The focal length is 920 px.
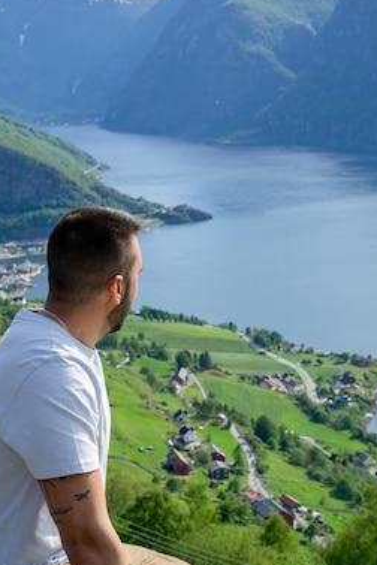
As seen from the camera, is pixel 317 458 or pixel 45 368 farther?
pixel 317 458

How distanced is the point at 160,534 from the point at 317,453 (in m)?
45.5

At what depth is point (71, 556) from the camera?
3.07 m

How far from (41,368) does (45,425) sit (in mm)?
198

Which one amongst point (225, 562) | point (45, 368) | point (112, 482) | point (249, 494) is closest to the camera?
point (45, 368)

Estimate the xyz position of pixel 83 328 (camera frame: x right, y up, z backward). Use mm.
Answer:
(-396, -173, -3452)

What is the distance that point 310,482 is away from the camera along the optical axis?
5953 cm

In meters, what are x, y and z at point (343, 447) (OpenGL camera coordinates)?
(10.98, -11.74, -64.59)

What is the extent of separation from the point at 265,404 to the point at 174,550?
55.5 metres

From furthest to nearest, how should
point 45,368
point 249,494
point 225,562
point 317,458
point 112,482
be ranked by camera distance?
point 317,458 > point 249,494 > point 112,482 > point 225,562 > point 45,368

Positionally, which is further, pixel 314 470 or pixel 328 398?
pixel 328 398

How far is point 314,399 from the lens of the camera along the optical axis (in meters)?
76.4

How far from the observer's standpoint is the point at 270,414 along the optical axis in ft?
236

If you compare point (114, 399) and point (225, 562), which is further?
point (114, 399)

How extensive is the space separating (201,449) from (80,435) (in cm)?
5902

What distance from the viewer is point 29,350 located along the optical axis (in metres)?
3.20

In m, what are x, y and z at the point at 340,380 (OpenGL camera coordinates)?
(12.25, -7.93, -73.65)

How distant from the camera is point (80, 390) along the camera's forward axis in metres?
3.13

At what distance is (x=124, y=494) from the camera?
28246 mm

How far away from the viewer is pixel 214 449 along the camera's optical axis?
6191 cm

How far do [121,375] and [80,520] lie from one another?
74284mm

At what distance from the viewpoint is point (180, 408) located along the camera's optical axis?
238 ft

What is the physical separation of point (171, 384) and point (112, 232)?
247 feet
